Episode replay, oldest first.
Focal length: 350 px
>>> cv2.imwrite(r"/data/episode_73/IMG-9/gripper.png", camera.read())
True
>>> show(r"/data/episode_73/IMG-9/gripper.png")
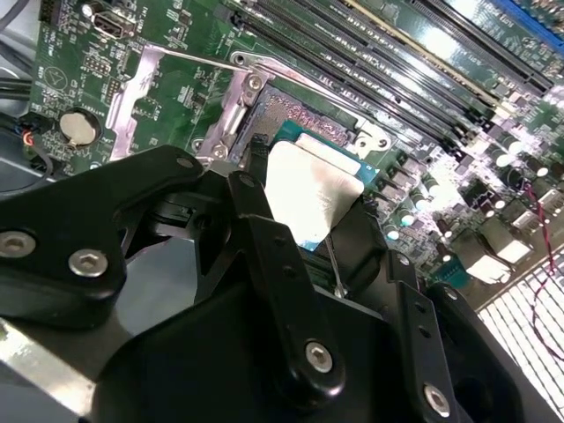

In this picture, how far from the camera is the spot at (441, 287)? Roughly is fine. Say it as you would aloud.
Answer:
one hundred thirteen millimetres
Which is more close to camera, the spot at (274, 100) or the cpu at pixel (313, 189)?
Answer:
the cpu at pixel (313, 189)
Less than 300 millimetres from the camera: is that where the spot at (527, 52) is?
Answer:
yes
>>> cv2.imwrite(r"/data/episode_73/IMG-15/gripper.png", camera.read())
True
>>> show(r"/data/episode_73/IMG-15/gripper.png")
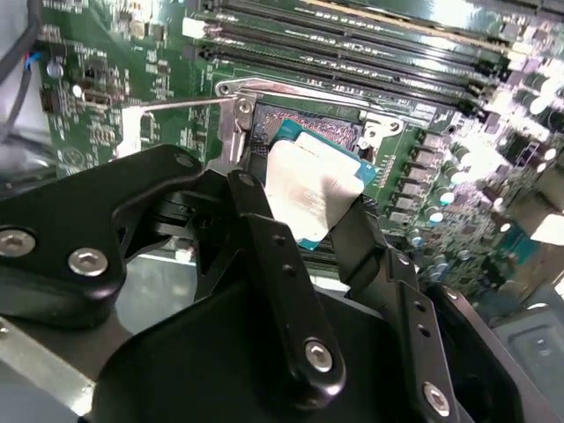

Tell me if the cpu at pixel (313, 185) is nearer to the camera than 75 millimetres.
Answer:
no
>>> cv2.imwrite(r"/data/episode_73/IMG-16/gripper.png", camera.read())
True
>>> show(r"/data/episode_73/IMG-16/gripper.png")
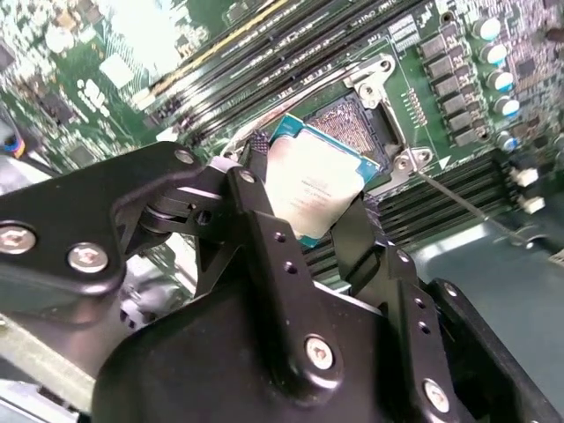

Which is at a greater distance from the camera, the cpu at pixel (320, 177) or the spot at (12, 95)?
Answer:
the spot at (12, 95)
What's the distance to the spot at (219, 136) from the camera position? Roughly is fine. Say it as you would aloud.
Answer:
one hundred ninety-one millimetres
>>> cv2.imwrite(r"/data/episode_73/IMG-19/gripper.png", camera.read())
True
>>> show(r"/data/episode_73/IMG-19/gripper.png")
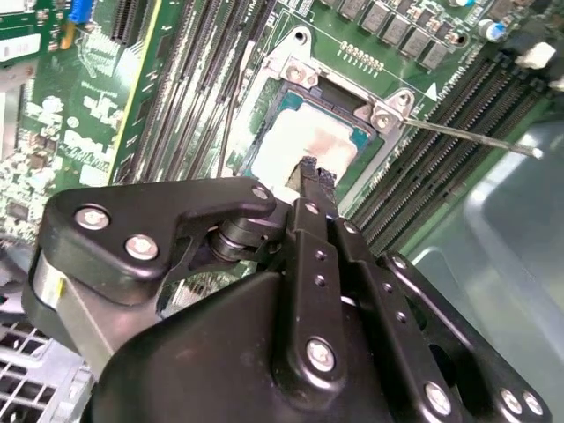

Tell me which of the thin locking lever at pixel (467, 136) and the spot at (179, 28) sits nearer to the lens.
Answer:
the thin locking lever at pixel (467, 136)
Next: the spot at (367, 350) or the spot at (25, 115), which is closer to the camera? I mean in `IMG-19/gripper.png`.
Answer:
the spot at (367, 350)
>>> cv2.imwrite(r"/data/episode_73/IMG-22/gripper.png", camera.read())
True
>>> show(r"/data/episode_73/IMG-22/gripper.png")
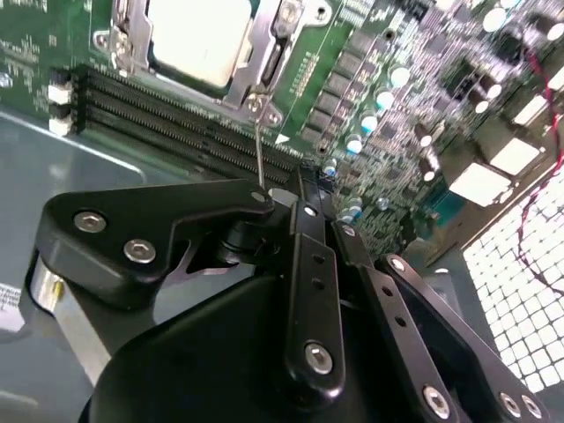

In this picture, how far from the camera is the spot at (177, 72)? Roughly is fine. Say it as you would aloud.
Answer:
one hundred seventy-four millimetres
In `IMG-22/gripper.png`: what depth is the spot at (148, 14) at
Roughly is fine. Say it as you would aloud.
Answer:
one hundred fifty-eight millimetres
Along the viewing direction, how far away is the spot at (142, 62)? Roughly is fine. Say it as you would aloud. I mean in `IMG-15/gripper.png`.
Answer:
one hundred seventy-seven millimetres
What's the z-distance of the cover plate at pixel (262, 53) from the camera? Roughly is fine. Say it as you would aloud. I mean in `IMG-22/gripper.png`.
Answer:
one hundred sixty-two millimetres
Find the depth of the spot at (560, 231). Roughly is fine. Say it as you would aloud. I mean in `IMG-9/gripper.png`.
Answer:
two hundred six millimetres
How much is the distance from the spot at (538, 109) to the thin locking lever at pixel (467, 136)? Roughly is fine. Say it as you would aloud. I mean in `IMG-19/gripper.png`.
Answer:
seventy millimetres
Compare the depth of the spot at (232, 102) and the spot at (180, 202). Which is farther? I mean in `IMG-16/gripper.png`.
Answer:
the spot at (232, 102)
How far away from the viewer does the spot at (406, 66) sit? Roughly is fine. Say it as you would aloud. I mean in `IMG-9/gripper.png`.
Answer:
one hundred eighty millimetres
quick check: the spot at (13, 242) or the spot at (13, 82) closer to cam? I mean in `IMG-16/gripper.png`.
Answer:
the spot at (13, 242)
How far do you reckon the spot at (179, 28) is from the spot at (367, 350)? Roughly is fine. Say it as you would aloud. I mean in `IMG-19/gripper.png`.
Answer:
one hundred forty-three millimetres
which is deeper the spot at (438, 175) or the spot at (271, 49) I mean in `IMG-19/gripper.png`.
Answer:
the spot at (438, 175)
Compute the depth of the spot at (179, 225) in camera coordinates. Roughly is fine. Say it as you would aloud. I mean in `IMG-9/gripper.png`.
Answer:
one hundred four millimetres
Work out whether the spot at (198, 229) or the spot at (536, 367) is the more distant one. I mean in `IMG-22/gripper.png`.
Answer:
the spot at (536, 367)
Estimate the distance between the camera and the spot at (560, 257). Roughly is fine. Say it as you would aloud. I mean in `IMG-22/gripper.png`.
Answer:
one hundred thirty-one millimetres
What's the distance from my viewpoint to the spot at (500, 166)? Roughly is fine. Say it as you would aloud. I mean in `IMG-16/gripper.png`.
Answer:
one hundred eighty-two millimetres
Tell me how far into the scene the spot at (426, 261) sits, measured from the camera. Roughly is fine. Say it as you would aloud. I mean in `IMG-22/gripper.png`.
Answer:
two hundred six millimetres
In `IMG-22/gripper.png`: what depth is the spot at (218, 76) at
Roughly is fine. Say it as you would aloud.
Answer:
one hundred seventy millimetres
